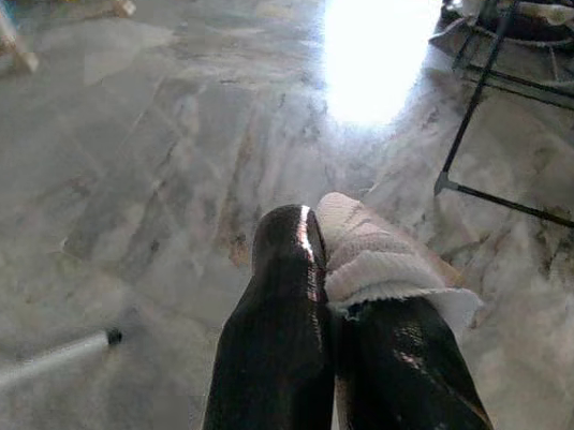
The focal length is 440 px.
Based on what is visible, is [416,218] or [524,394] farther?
[416,218]

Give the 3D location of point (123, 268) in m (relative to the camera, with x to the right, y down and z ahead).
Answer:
(-0.336, 0.111, 0.904)

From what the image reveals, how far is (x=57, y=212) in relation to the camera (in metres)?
0.976

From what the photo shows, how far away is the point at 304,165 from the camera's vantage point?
3.933 feet

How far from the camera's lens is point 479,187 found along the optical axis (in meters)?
1.243

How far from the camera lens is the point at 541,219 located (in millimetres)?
1187

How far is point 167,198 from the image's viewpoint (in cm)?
104.5

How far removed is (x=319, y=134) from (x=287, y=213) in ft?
4.088

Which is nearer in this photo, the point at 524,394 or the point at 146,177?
the point at 524,394

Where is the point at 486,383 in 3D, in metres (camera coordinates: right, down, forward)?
(0.390, 0.329, 0.844)

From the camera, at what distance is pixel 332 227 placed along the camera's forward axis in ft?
0.271

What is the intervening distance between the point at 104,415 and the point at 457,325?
31.41 inches

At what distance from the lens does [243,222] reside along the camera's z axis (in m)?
1.028

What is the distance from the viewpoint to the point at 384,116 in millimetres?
1419

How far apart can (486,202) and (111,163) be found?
39.81 inches

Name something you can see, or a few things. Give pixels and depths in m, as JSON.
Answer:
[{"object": "white cloth", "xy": [377, 260], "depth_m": 0.067}]

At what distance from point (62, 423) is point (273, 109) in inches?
38.54

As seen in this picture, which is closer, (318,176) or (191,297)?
(191,297)
